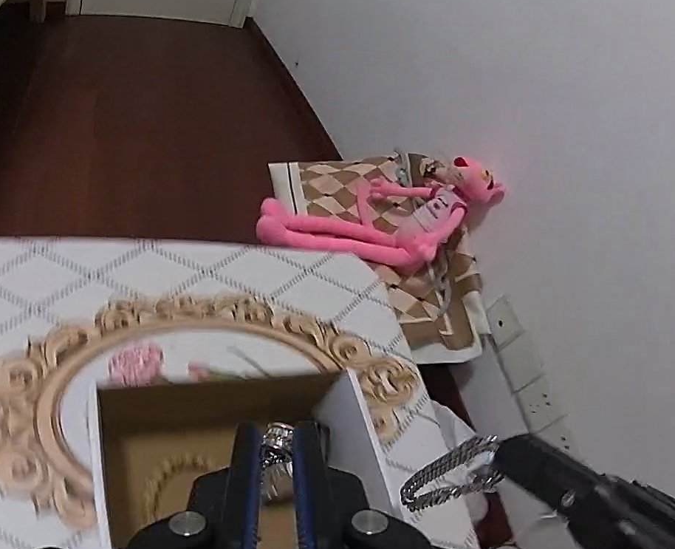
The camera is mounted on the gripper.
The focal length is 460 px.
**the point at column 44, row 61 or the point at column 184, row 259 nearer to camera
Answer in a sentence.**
When the point at column 44, row 61 and the point at column 184, row 259 are compared by distance to the camera, the closer is the point at column 184, row 259.

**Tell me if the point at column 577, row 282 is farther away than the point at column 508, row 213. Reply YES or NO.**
NO

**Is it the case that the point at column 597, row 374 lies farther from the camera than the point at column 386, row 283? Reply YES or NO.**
NO

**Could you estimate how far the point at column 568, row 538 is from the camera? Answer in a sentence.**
Seen from the camera, the point at column 568, row 538 lies at a depth of 26 inches.

